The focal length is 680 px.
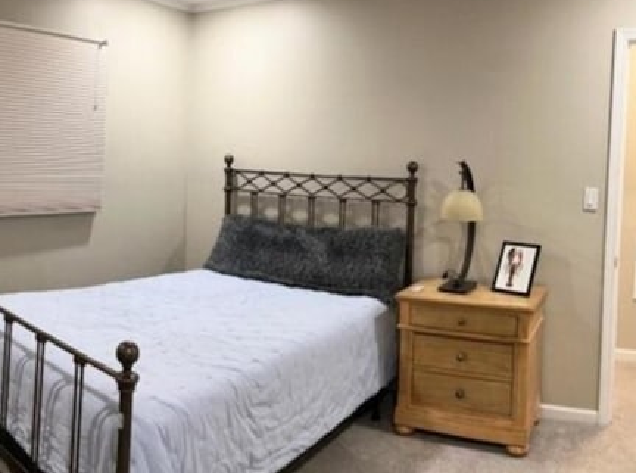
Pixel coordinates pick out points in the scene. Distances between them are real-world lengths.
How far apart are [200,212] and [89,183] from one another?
0.91 meters

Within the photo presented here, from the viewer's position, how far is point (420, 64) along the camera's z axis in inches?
158

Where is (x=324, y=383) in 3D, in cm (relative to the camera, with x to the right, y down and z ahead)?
(3, 63, 294)

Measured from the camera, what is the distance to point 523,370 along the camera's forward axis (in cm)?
331

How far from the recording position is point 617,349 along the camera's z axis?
200 inches

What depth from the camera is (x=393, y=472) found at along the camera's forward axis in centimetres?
311

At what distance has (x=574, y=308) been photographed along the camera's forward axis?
3786 millimetres

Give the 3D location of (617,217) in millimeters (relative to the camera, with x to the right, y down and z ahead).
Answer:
(1581, -104, 3675)

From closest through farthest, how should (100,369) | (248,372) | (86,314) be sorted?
1. (100,369)
2. (248,372)
3. (86,314)

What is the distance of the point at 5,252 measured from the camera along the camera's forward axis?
391 centimetres

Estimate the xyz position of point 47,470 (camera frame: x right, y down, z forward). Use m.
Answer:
(-0.92, 0.79, 2.28)

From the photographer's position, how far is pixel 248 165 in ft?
15.3

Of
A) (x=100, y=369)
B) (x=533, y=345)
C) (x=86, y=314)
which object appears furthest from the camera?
(x=533, y=345)

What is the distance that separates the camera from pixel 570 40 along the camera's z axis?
3.69 metres

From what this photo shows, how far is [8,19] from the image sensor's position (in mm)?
3769

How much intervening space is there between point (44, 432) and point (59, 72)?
2.47m

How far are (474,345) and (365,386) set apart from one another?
57cm

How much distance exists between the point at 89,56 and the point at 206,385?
2.74 meters

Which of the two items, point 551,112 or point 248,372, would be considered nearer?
point 248,372

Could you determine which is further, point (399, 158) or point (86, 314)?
point (399, 158)

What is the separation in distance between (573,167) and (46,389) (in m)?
2.85

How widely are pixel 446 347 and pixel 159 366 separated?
1.62 m

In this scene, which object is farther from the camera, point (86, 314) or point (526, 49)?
point (526, 49)
